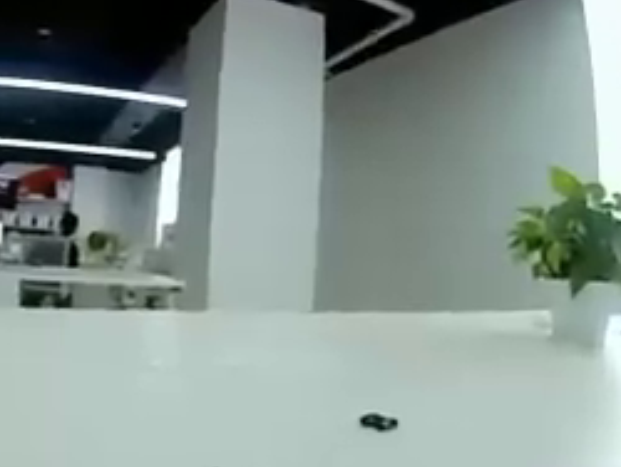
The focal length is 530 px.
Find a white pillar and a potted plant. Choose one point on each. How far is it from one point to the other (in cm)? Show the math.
White pillar: at (254, 55), depth ≈ 325.0 cm
Potted plant: at (584, 242), depth ≈ 91.3 cm
Offset in the image plane ≈ 143.1 cm
Depth offset = 325.0 - 91.3 = 233.7 cm
Total distance = √(offset in the image plane² + depth offset²) = √(143.1² + 233.7²) = 274.0 cm
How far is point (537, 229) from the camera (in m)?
1.045
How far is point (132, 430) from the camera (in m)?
0.378
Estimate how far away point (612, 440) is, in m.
0.340
